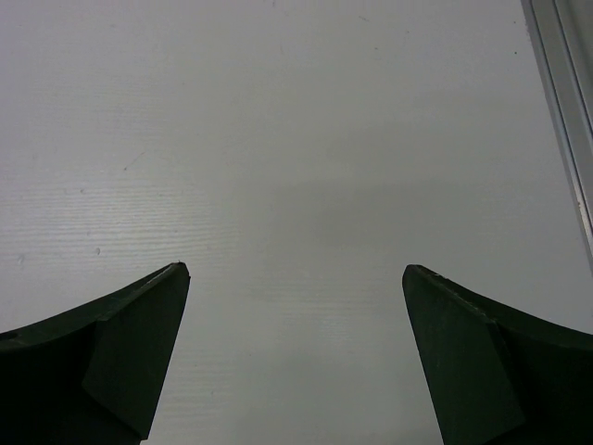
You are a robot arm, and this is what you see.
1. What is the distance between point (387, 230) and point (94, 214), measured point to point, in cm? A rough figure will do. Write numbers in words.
Twenty-three centimetres
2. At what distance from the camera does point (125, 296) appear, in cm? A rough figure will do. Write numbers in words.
Eleven centimetres
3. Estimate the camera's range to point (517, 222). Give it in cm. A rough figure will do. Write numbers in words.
Thirty-one centimetres
